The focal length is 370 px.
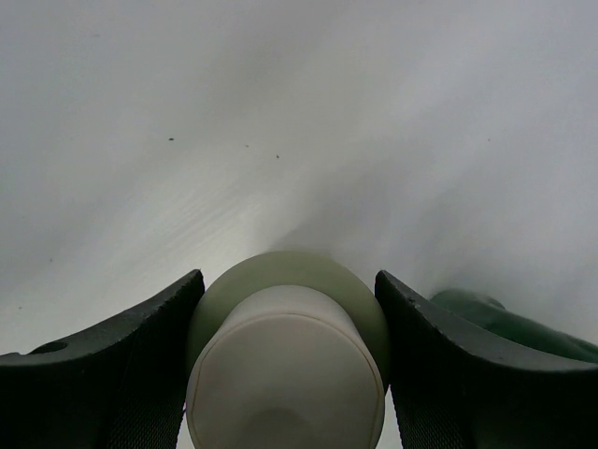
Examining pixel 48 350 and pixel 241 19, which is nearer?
pixel 48 350

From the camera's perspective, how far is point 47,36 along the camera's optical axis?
0.266 m

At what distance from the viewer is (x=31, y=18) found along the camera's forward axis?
0.266 meters

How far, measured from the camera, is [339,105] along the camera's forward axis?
26.2 centimetres

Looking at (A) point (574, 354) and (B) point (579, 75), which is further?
(B) point (579, 75)

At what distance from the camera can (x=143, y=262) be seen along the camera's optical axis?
267mm

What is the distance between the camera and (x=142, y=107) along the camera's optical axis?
10.44 inches

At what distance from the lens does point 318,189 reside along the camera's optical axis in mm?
264

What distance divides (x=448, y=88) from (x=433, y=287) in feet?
0.470

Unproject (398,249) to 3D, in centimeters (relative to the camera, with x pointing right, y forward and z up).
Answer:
(7.2, 26.3, -1.5)

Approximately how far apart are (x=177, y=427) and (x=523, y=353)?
4.00 inches

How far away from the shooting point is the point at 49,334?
27.0 cm

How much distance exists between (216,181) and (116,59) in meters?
0.116

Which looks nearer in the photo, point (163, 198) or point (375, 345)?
point (375, 345)

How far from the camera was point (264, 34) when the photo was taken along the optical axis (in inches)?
10.33

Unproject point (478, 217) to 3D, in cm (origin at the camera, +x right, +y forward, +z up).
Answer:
(12.9, 26.2, 0.7)

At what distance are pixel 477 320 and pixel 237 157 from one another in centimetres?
18.5
